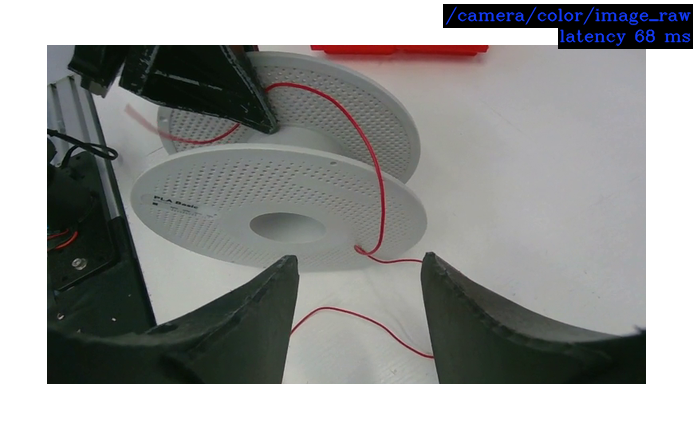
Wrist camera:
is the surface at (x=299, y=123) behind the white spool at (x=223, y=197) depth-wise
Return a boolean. True
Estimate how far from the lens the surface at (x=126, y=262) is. Roughly 38.8 cm.
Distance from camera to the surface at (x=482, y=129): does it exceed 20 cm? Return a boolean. True
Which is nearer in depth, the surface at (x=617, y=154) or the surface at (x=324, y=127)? The surface at (x=324, y=127).
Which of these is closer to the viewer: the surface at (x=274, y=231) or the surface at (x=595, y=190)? The surface at (x=274, y=231).
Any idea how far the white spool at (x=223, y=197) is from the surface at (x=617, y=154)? Roughly 40.9 cm.
